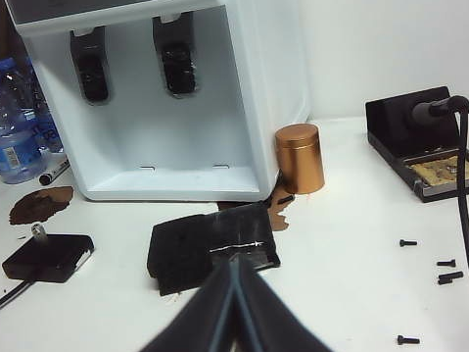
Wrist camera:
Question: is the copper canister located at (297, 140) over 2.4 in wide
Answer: no

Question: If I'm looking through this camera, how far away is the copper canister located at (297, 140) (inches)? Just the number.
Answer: 17.7

